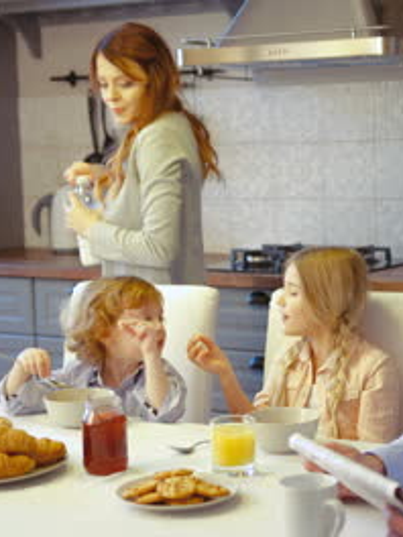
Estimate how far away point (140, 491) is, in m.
1.453
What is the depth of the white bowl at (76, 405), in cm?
187.5
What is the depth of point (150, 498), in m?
1.420
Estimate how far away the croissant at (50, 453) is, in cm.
159.8
